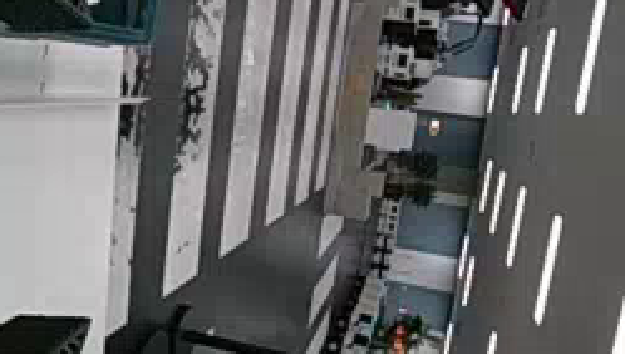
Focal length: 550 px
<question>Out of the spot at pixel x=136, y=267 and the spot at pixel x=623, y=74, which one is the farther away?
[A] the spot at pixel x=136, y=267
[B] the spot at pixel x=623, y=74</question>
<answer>B</answer>
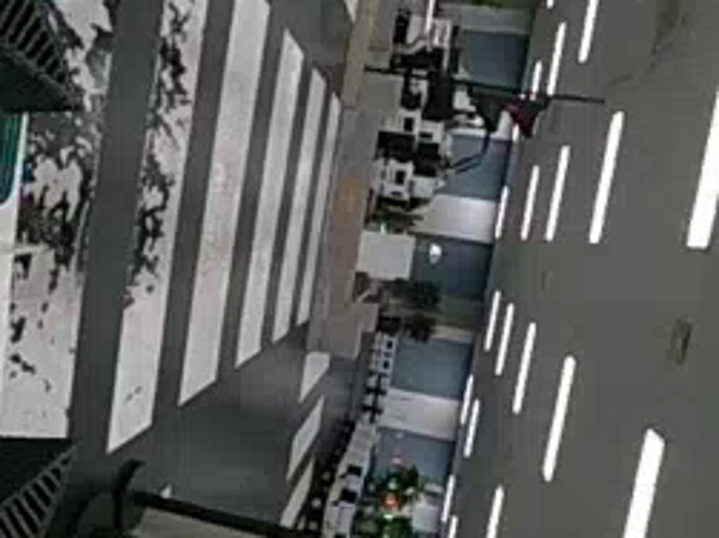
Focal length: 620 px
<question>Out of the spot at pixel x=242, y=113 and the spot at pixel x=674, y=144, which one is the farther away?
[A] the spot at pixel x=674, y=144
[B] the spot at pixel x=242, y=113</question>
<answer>A</answer>
